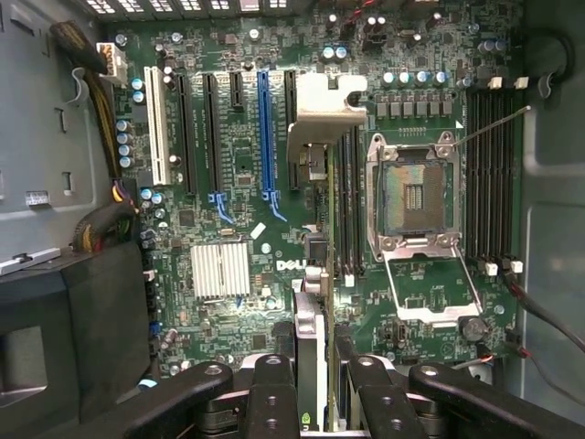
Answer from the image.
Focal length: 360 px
Operator: What's the distance to the spot at (71, 134) from the camera position?
Robot: 0.230 m
Operator: What's the 3D distance the DELL lettering at (291, 263) to the spot at (119, 329)?
Robot: 0.133 m
Operator: Do you have the empty CPU socket in sight? True or false?
Robot: true
